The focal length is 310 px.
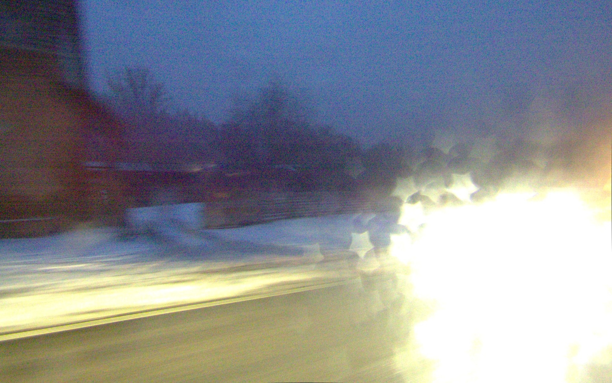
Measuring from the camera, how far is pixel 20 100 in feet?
32.0

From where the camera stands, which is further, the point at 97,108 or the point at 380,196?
the point at 380,196

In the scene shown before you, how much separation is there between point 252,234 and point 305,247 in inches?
179

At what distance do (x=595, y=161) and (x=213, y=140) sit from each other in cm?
2627

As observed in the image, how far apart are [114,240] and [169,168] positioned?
120 ft

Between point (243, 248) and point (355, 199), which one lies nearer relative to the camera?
point (243, 248)

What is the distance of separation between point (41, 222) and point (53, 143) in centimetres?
264

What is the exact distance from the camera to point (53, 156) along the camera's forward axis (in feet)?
33.1

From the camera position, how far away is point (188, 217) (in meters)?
19.9

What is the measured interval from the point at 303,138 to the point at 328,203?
11.8 metres

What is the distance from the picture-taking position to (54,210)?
1017 cm

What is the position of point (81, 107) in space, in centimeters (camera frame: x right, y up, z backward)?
(-904, 332, -1250)

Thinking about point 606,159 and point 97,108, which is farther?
point 606,159

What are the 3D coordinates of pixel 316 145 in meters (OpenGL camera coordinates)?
(0.65, 3.66, -24.97)

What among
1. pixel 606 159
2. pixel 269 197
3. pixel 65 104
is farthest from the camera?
pixel 606 159

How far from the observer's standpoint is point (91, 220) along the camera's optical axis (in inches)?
465

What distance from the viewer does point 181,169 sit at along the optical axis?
166ft

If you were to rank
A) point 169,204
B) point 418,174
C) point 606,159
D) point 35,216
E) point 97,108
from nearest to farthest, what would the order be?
point 35,216 → point 97,108 → point 606,159 → point 418,174 → point 169,204

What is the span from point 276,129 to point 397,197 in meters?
10.7

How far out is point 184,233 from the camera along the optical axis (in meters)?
12.3

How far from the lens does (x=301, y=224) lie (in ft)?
42.2

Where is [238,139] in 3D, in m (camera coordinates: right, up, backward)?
(-5.69, 4.19, -25.53)

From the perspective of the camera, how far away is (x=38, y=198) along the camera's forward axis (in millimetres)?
9987
